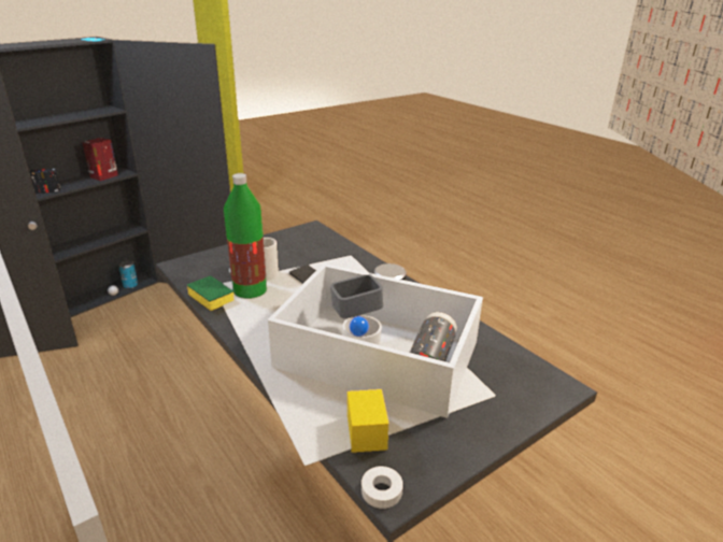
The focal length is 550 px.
Operator: Tell me the distance from the viewpoint to the bottle near 245,241. A rough figure will do. Write numbers in words.
Robot: one hundred thirty-two centimetres
Operator: Let me know the depth of the sponge near 210,293. A rough figure will do. Write numbers in words.
Robot: one hundred thirty-six centimetres
Operator: Depth estimate for the tray near 358,301, please. A rough figure will do. Write numbers in words.
Robot: one hundred seventeen centimetres
Operator: Depth reading at the surface at 557,431? A rough figure will do. Write numbers in words.
Robot: one hundred ninety-two centimetres
Operator: Between the surface at 445,281 and the surface at 59,161, which is nearer the lens?
Robot: the surface at 59,161
Operator: Along the viewing direction, how far away is the surface at 453,419? A rough figure will do. Write numbers in words.
Robot: one hundred four centimetres
